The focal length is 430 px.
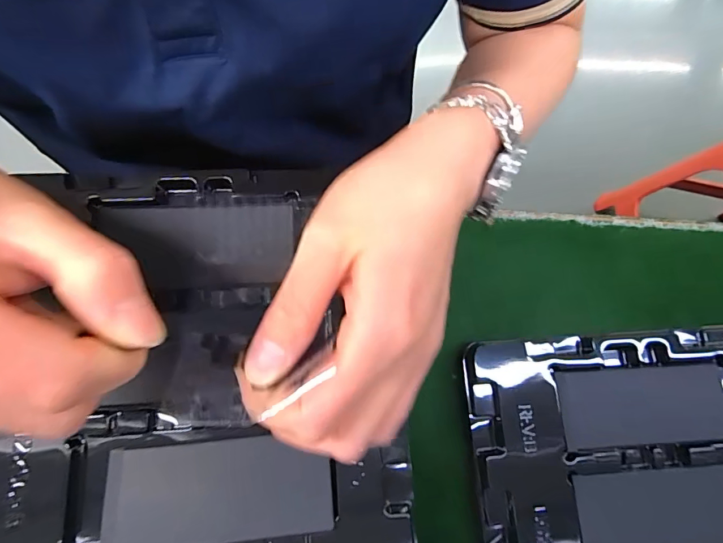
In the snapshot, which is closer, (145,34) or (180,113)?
(145,34)

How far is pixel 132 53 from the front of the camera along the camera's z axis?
190 millimetres

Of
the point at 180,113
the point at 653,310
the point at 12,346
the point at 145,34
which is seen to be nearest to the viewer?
the point at 12,346

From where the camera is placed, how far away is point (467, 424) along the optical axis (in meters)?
0.28

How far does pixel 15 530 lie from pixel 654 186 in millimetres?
1099

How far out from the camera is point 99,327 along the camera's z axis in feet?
0.41

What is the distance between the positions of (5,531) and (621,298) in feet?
1.25

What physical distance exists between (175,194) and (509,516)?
27.2 centimetres

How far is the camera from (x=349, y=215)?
15.9cm

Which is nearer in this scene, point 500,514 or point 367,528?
point 367,528

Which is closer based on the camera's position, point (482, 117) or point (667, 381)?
point (482, 117)

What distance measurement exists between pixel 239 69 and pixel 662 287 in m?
0.32

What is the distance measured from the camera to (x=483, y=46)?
0.31m

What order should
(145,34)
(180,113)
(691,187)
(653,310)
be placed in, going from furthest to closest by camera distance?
1. (691,187)
2. (653,310)
3. (180,113)
4. (145,34)

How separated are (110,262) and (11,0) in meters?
0.12

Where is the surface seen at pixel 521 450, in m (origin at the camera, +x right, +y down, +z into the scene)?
(0.098, 0.110, 0.263)

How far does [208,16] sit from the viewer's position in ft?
0.62

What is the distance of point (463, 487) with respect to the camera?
270 mm

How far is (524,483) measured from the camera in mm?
258

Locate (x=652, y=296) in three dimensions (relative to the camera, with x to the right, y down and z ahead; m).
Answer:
(0.209, 0.018, 0.308)

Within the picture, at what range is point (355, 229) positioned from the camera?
0.16 metres

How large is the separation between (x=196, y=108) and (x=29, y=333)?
141 mm

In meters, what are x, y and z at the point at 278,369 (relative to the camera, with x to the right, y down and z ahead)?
(-0.030, 0.036, 0.156)
